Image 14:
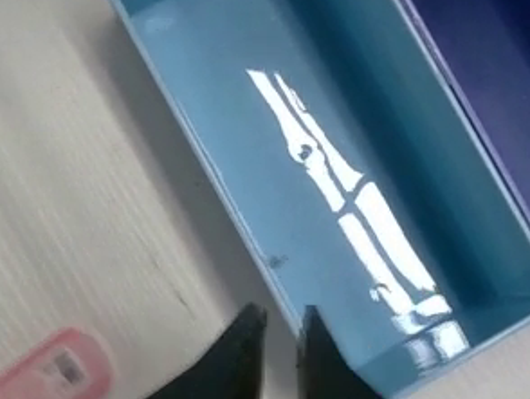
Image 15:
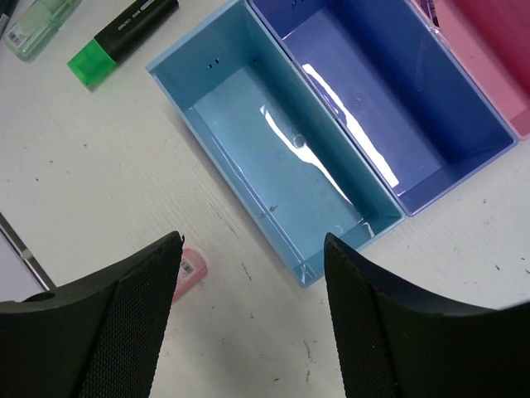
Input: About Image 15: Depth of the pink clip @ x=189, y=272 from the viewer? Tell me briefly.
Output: Maybe 26.0 centimeters.
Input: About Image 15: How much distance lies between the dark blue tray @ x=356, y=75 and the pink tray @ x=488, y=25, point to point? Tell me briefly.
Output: Somewhere around 9.9 centimeters.
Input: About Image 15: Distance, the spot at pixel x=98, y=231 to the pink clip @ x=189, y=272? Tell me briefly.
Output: 9.3 centimeters
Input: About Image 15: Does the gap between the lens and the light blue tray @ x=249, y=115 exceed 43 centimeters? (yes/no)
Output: No
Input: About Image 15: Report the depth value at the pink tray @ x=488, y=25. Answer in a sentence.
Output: I'd say 23.7 centimeters.
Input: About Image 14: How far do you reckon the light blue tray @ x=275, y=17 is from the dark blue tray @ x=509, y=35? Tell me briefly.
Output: Around 9.3 centimeters.
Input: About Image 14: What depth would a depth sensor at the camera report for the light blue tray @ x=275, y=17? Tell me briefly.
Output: Roughly 27.8 centimeters.
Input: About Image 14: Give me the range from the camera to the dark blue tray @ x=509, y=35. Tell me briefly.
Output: Looks like 27.7 centimeters.
